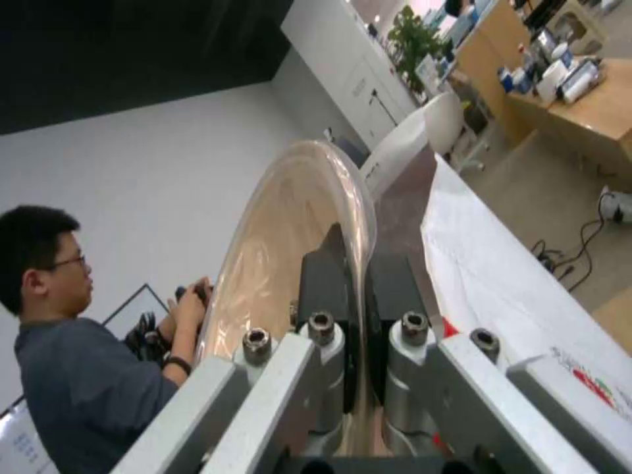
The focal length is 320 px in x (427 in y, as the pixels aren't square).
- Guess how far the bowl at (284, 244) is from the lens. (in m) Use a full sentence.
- Judging by eye, the bowl at (284, 244) is 0.20 metres from the camera.
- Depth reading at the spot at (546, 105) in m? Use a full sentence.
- From where the picture was taken, the spot at (546, 105) is about 1.75 metres away.
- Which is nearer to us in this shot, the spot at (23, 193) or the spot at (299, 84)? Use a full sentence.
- Of the spot at (23, 193) and the spot at (299, 84), nearest the camera position is the spot at (23, 193).
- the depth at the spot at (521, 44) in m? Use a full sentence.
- The spot at (521, 44) is at a depth of 2.41 metres.
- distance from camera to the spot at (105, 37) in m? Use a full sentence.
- The spot at (105, 37) is at a depth of 3.15 metres.
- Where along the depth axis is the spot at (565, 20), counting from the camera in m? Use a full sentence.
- The spot at (565, 20) lies at roughly 2.44 metres from the camera.
